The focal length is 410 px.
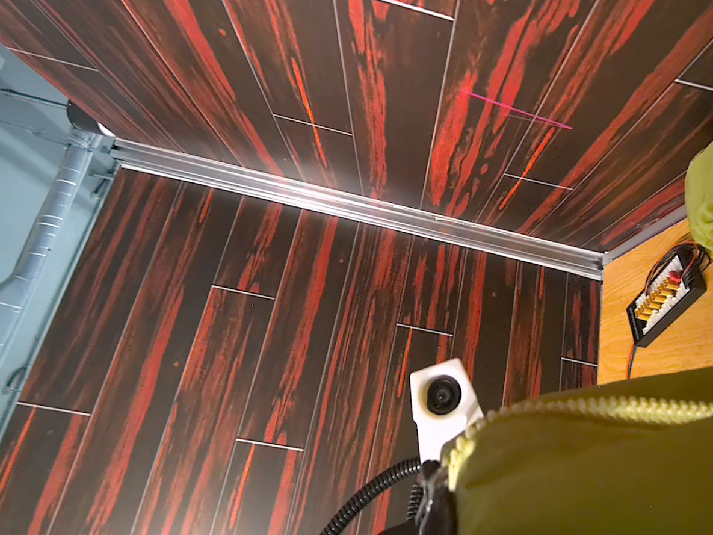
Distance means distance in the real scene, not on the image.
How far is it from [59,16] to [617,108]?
62.7cm

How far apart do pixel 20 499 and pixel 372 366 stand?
54.4 centimetres

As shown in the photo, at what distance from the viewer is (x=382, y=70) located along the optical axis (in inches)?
17.88

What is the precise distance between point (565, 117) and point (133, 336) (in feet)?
2.497

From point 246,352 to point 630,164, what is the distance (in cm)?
68.0

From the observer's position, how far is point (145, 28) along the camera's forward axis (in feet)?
1.718

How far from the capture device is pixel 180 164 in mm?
862

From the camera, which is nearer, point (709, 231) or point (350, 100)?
point (709, 231)

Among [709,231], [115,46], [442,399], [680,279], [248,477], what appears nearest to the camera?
[442,399]

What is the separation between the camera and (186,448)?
29.21 inches

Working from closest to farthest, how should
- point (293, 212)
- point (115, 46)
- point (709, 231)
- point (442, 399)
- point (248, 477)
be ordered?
point (442, 399)
point (709, 231)
point (115, 46)
point (248, 477)
point (293, 212)

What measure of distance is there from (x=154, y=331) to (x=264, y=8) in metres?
0.560

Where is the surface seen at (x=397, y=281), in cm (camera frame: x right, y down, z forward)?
(8.8, 2.7, 79.4)

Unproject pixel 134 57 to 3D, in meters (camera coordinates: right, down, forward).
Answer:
(-0.259, -0.241, 0.583)

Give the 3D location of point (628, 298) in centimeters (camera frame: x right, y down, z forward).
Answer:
(45.2, 4.9, 58.5)

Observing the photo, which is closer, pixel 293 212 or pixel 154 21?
pixel 154 21

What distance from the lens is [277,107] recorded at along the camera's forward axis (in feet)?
1.945

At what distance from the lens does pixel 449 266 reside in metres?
0.796

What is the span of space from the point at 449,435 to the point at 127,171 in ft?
2.810

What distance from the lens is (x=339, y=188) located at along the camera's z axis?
0.796 m

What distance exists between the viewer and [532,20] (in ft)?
1.103

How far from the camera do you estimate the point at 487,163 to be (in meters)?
0.554

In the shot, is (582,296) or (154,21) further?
(582,296)
